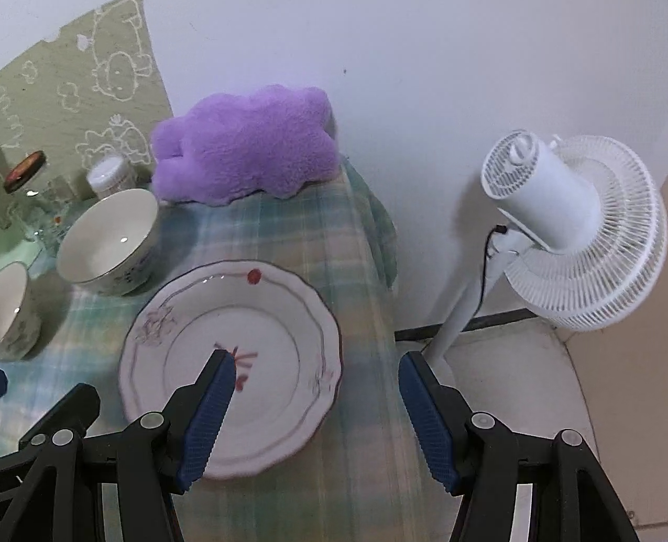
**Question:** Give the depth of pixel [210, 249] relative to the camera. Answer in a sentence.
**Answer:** The depth of pixel [210, 249] is 318mm.

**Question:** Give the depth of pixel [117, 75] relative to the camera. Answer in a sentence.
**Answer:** The depth of pixel [117, 75] is 281mm.

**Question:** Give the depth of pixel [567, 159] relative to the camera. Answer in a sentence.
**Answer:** The depth of pixel [567, 159] is 337mm.

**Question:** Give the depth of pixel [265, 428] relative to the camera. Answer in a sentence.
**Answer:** The depth of pixel [265, 428] is 205mm.

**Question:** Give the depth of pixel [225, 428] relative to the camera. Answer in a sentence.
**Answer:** The depth of pixel [225, 428] is 209mm.

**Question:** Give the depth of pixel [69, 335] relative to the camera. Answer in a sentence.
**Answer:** The depth of pixel [69, 335] is 255mm.

